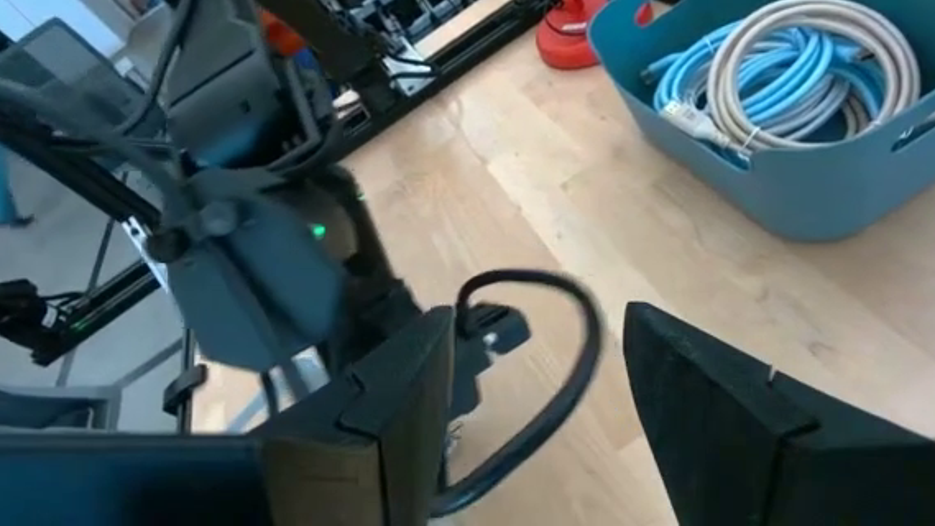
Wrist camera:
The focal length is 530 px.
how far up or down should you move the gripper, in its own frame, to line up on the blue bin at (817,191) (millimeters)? Down 34 millimeters
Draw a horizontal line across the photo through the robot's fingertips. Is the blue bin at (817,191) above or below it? Above
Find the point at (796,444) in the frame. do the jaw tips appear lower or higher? Higher
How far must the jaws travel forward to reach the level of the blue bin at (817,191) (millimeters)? 218 millimeters
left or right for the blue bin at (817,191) Right
